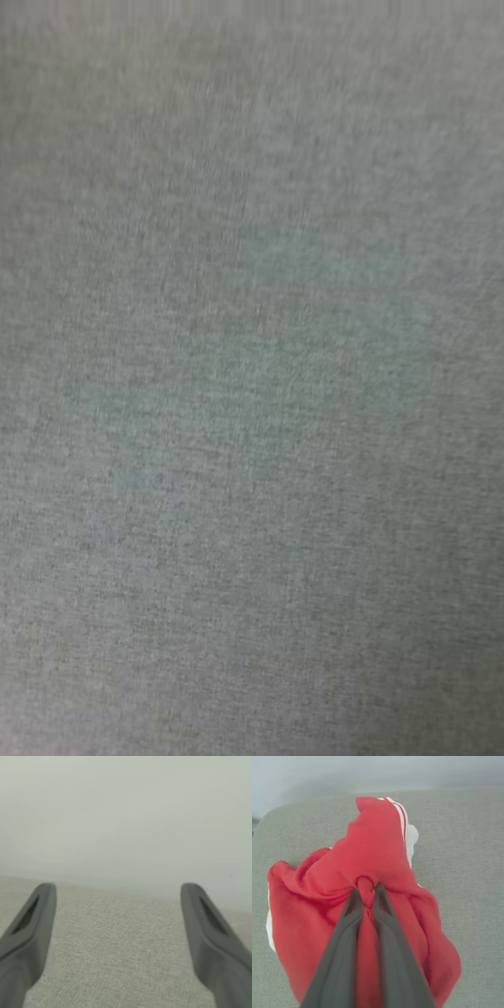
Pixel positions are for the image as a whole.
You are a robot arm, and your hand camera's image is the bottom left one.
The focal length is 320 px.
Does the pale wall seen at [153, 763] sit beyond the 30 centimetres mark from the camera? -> yes
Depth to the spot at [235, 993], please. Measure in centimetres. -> 7.2 centimetres
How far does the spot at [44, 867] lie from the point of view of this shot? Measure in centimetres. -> 64.7 centimetres
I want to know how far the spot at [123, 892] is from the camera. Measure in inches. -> 23.6 inches
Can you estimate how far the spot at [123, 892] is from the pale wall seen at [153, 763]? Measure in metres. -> 0.241 metres
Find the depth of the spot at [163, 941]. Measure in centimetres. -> 29.3 centimetres
